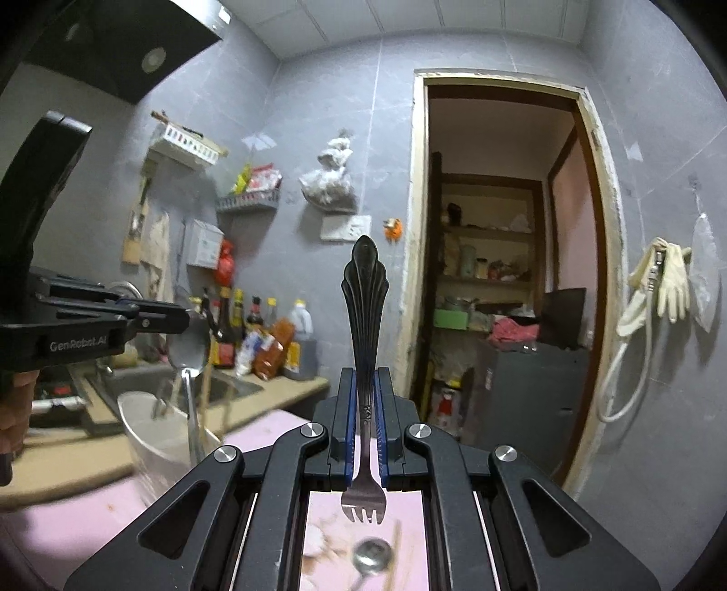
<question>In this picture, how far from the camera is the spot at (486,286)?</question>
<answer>77.0 in</answer>
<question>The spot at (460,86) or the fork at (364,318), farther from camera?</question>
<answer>the spot at (460,86)</answer>
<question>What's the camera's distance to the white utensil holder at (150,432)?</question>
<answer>8.8 in</answer>
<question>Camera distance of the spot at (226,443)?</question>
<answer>16.0 in</answer>
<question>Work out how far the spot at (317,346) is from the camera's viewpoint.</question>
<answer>36.6 in</answer>
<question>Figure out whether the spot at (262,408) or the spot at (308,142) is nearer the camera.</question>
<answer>the spot at (262,408)</answer>
